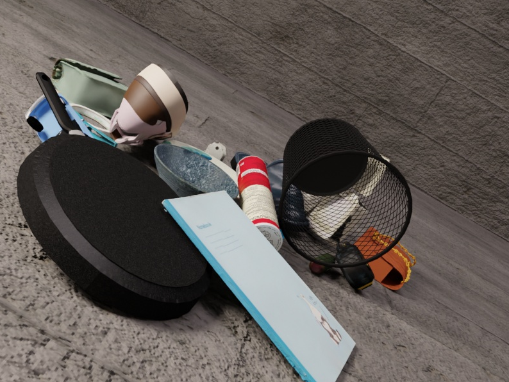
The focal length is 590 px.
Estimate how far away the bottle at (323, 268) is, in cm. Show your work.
Opposite edges: (311, 261), (334, 261)
Actual size parallel to the image plane ≈ 3.6 cm
Size in pixels = 334 - 311 = 23 px
Depth = focal length × actual size / size in pixels = 590 × 3.6 / 23 = 92.3 cm
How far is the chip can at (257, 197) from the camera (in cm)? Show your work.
Opposite edges: (253, 156), (276, 250)
Actual size parallel to the image plane ≈ 14.4 cm
Size in pixels = √((276 - 253)² + (250 - 156)²) = 97 px
Depth = focal length × actual size / size in pixels = 590 × 14.4 / 97 = 87.6 cm
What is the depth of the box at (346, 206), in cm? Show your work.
Opposite edges: (311, 229), (379, 161)
Actual size parallel to the image plane ≈ 17.7 cm
Size in pixels = √((379 - 311)² + (229 - 161)²) = 96 px
Depth = focal length × actual size / size in pixels = 590 × 17.7 / 96 = 108.8 cm
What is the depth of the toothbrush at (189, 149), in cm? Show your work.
Opposite edges: (163, 140), (212, 157)
Actual size parallel to the image plane ≈ 8.4 cm
Size in pixels = √((212 - 163)² + (157 - 140)²) = 52 px
Depth = focal length × actual size / size in pixels = 590 × 8.4 / 52 = 95.3 cm
